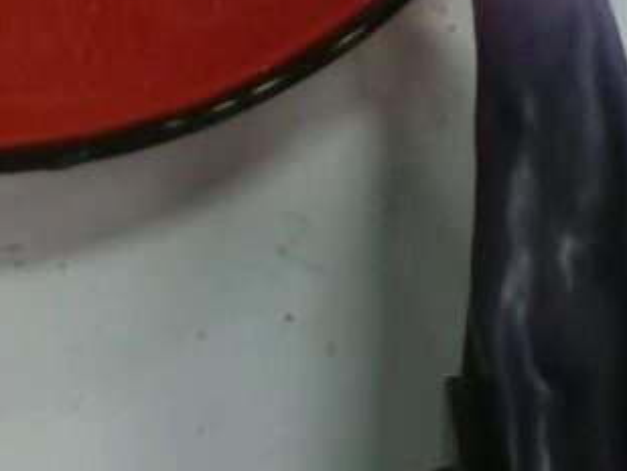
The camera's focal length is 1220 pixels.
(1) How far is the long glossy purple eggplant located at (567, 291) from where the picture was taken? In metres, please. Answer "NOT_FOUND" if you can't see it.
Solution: 0.171
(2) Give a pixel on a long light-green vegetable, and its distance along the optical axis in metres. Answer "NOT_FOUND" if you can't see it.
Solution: NOT_FOUND
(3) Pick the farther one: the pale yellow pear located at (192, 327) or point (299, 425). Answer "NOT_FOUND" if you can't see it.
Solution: NOT_FOUND
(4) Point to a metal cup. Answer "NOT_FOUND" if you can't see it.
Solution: NOT_FOUND
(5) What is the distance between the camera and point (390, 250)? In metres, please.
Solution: 0.257
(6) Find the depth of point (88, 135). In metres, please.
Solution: 0.224
